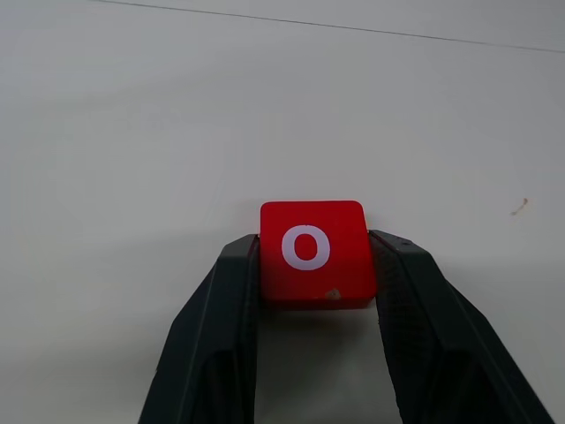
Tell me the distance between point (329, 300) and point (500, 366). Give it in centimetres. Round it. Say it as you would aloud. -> four centimetres
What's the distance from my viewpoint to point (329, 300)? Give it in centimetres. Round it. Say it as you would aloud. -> nine centimetres
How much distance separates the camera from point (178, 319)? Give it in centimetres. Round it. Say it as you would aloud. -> six centimetres
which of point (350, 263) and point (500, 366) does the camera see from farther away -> point (350, 263)
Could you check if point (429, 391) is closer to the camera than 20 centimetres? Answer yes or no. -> yes
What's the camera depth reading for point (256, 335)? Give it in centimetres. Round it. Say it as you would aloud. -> eight centimetres
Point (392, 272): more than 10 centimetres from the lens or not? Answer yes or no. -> no
